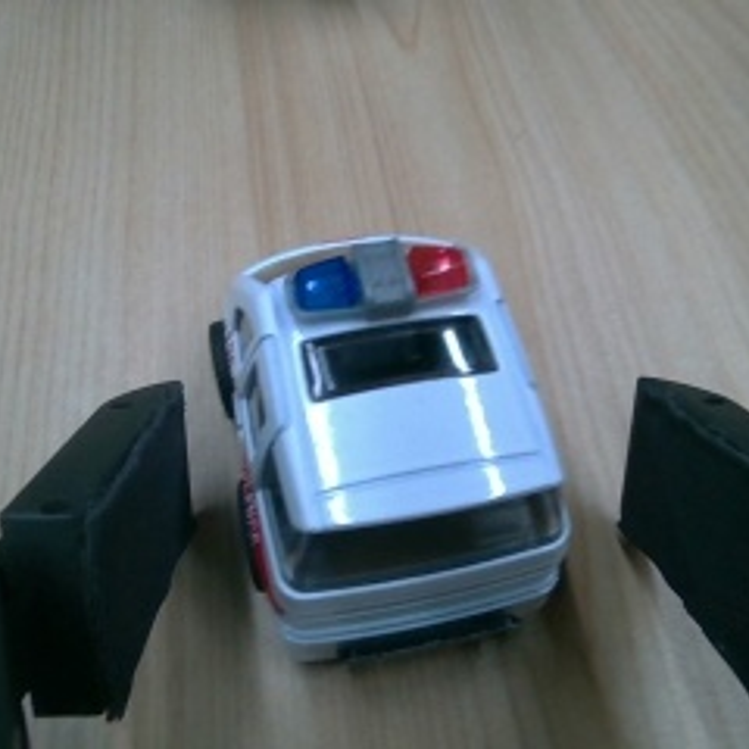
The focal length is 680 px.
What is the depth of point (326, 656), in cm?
8.9
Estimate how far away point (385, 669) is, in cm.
9.4
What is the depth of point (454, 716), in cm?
9.2
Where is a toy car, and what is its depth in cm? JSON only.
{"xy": [391, 454], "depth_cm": 6.9}
